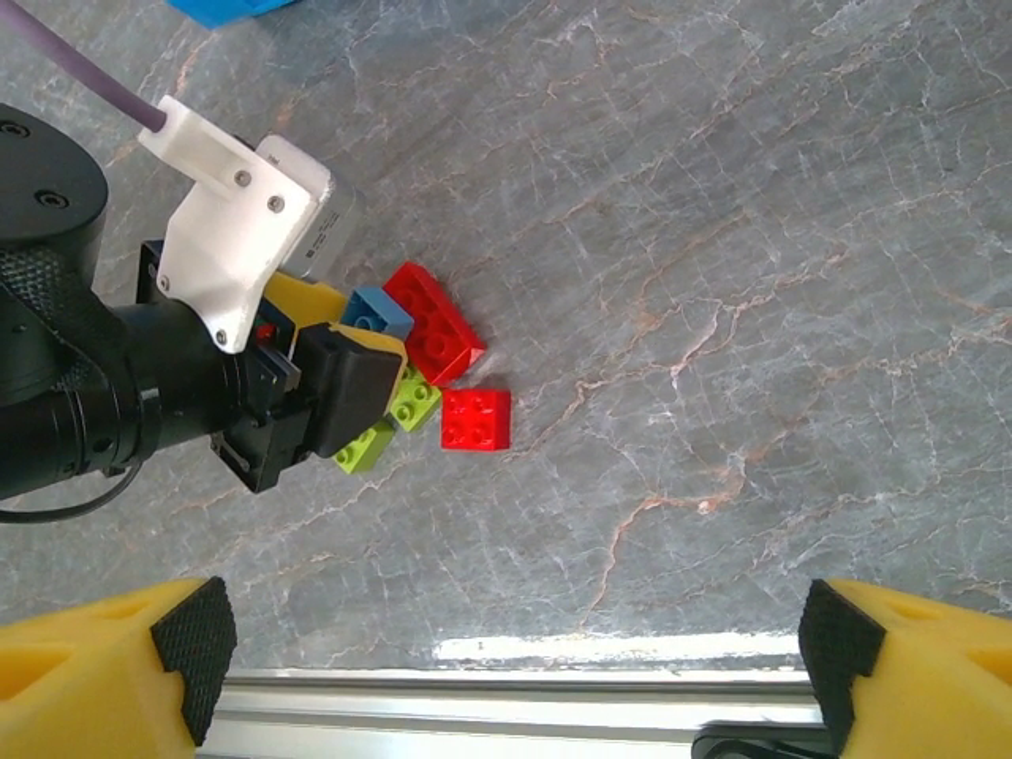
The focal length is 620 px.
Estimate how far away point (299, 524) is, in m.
0.389
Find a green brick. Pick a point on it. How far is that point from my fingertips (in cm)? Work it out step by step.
Where the fingertips would meet: pixel (515, 606), depth ≈ 9.3 cm
Green brick: pixel (367, 454), depth ≈ 35.3 cm
Forward = object depth - fingertip depth = 35.3 - 9.3 = 26.0 cm
Right of the fingertips ≈ -8.3 cm
Down from the fingertips ≈ 1.1 cm
Distance = √(forward² + right² + down²) = √(26.0² + (-8.3)² + 1.1²) = 27.3 cm
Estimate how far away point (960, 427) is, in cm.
25.0
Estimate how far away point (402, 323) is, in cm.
32.1
